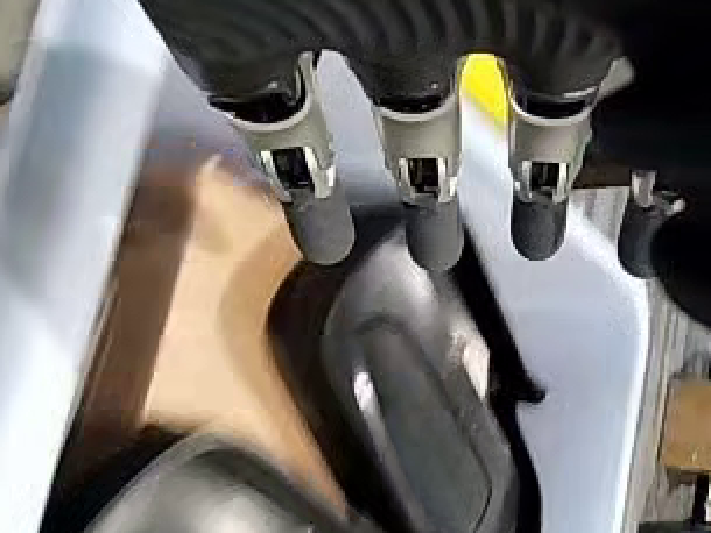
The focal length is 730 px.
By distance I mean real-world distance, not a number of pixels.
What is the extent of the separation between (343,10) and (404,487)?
0.291 meters

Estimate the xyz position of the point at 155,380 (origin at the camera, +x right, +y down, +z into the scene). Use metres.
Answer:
(-0.077, 0.046, 0.299)

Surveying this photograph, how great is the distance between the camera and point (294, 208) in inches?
6.41

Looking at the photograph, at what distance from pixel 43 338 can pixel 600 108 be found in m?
0.159

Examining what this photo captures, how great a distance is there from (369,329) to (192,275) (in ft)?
0.280

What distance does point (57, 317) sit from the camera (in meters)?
0.194

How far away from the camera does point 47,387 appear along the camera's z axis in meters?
0.191

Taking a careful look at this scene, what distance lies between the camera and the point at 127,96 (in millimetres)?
211

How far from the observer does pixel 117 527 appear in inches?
10.54

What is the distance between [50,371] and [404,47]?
0.442 ft

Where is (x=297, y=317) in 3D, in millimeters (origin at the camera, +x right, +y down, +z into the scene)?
(-25, 23, 329)

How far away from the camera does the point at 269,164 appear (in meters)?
0.151

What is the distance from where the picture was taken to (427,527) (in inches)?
14.11

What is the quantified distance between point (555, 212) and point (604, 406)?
1.077 ft

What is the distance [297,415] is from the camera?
0.337m

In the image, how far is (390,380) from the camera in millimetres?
365

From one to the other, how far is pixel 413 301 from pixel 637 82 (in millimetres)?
325

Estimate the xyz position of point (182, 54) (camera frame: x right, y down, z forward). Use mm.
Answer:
(-22, -28, 113)
